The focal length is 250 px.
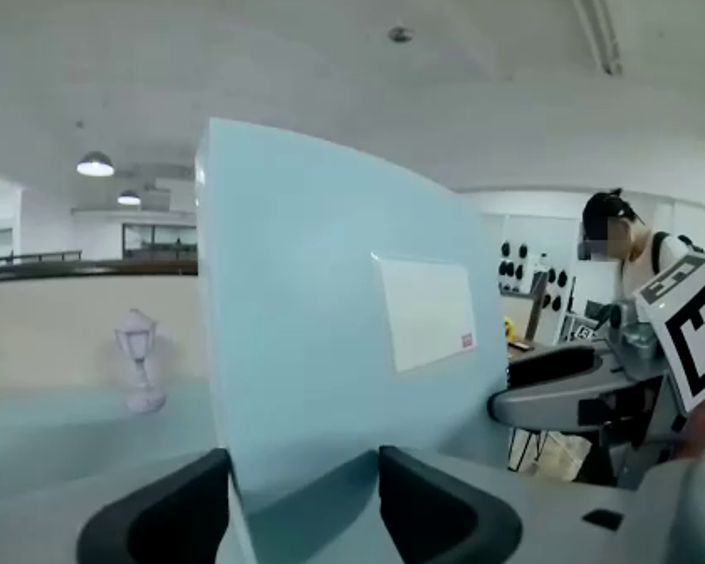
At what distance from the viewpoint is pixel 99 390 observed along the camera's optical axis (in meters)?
0.332

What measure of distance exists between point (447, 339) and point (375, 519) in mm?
105

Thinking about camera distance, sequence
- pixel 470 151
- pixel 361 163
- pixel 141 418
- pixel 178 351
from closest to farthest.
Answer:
pixel 361 163 < pixel 141 418 < pixel 178 351 < pixel 470 151

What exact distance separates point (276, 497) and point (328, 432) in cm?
3.7

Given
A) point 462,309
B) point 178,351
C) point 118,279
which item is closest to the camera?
point 462,309

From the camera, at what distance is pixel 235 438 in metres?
0.078

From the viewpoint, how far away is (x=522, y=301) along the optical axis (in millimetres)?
1780

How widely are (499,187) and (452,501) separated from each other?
3447 mm

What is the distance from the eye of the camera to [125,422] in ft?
0.918

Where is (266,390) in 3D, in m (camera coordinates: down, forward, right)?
(0.041, 0.087, -0.032)

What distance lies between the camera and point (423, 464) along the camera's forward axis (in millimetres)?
83

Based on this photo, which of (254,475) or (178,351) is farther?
(178,351)

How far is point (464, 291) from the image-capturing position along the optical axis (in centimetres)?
16.0

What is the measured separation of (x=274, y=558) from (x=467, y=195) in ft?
13.485

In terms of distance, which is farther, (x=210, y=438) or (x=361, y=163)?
(x=210, y=438)

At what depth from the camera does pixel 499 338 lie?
0.589ft

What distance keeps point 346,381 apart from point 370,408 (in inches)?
0.73

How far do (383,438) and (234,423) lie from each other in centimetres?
7.1

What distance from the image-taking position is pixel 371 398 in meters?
0.108

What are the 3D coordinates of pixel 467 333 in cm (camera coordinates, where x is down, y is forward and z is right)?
(3.0, 15.5, 7.3)

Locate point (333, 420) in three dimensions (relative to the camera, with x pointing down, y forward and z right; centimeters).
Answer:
(5.8, 9.7, -0.7)

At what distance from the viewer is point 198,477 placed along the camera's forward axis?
0.061 meters

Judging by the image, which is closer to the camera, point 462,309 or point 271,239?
point 271,239
